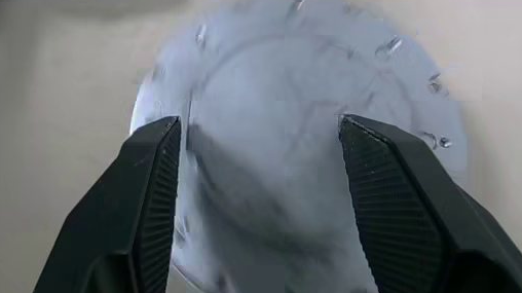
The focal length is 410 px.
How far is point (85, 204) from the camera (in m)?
0.067
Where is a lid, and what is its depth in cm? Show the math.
Pixel: (301, 145)
Endpoints: (192, 282), (383, 22)
Apparent size = √((383 − 192)² + (282 − 22)²) = 323 px
Actual size ≈ 8.5 cm
Depth = focal length × actual size / apparent size = 410 × 8.5 / 323 = 10.8 cm
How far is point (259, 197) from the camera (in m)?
0.096
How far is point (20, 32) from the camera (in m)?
0.192
